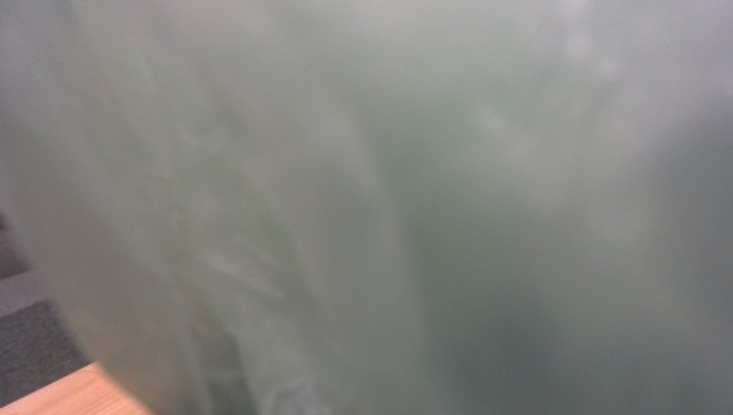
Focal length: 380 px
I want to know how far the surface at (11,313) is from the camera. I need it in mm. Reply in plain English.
About 1178 mm from the camera.
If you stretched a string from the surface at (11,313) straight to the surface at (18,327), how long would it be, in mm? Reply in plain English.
~76 mm
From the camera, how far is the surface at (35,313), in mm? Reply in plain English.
Somewhere near 1183 mm.
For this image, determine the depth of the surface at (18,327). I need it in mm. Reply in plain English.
1139 mm, roughly.
